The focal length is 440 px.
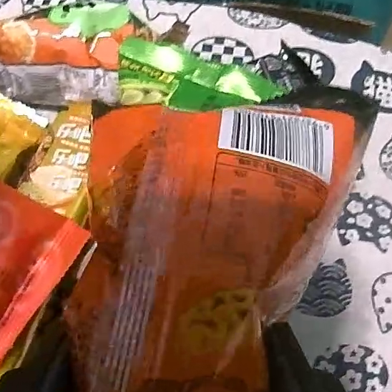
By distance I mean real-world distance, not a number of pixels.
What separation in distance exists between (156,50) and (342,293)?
15.2 cm

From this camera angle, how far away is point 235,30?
27.6 centimetres

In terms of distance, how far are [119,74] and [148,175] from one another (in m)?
0.098

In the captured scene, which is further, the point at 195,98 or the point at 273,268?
the point at 195,98

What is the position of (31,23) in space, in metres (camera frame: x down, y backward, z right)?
(-0.095, -0.216, -0.088)

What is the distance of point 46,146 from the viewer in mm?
225

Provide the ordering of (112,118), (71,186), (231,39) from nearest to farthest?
(112,118)
(71,186)
(231,39)

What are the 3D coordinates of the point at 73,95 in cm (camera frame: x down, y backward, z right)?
(-5.9, -24.4, -7.0)

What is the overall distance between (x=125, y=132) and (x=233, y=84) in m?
0.078

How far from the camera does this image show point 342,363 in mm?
200

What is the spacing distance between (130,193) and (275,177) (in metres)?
0.037

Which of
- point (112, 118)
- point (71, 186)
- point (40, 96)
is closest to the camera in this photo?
point (112, 118)

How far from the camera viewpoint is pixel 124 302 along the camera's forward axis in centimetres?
9.4

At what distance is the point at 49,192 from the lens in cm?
21.2

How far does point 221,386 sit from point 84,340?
0.032 metres

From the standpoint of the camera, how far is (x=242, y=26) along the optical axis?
0.908 feet

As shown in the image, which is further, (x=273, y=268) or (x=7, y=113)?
(x=7, y=113)

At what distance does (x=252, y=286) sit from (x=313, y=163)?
0.129 feet

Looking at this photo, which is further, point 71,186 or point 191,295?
point 71,186

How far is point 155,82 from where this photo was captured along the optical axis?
0.187 metres

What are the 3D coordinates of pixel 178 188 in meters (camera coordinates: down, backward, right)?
(-0.002, -0.106, -0.004)

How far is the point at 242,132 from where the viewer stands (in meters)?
0.116

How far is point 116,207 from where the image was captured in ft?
0.364
